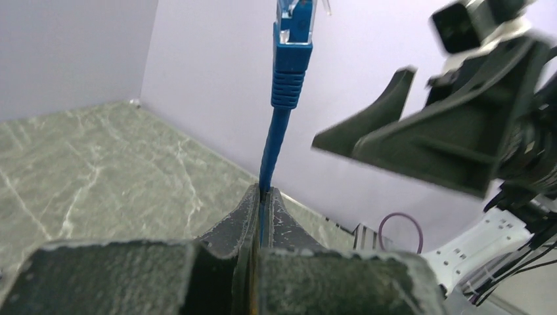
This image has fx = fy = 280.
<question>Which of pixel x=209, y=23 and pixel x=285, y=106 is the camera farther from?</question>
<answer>Pixel x=209, y=23</answer>
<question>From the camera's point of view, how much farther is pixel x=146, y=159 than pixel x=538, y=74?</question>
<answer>44.4 cm</answer>
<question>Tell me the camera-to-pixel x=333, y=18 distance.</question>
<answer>57.4 cm</answer>
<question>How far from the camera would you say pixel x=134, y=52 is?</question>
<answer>71.6 cm</answer>
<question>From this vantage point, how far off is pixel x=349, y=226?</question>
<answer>73.6 cm</answer>
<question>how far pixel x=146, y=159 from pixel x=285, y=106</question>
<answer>58.7 cm</answer>
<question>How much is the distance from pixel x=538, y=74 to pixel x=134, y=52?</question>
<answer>79.0 cm</answer>
